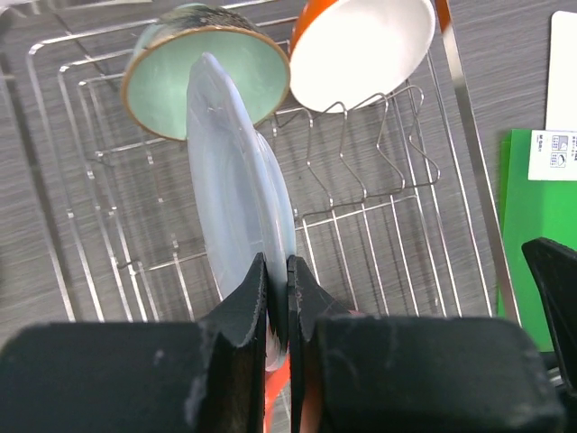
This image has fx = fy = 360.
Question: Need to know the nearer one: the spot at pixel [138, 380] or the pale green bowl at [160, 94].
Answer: The nearer one is the spot at pixel [138, 380].

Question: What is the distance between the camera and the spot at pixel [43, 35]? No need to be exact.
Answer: Approximately 317 millimeters.

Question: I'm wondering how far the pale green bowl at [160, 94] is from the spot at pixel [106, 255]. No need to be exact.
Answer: Looks like 167 millimeters.

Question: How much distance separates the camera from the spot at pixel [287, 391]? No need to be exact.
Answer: Depth: 354 millimeters.

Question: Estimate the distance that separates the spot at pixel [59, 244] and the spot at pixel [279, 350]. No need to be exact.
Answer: They're about 286 millimeters apart.

